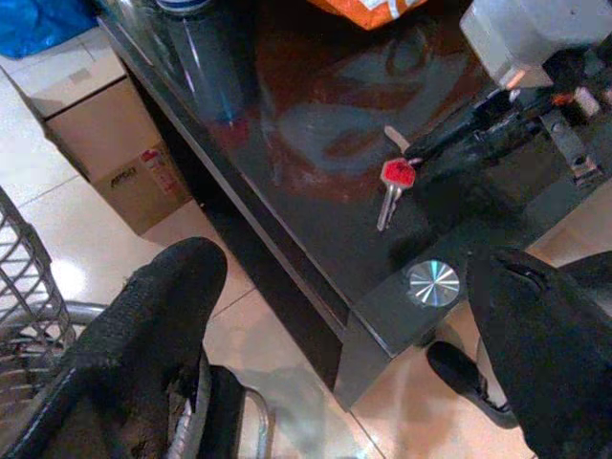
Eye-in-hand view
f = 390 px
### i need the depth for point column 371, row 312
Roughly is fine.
The depth is 26 cm.

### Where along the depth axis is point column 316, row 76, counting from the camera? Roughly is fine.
It's 37 cm away.

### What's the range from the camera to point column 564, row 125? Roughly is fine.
Around 19 cm.

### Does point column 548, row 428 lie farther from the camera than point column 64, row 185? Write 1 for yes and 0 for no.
0

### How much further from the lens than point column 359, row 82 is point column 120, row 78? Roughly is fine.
by 40 cm

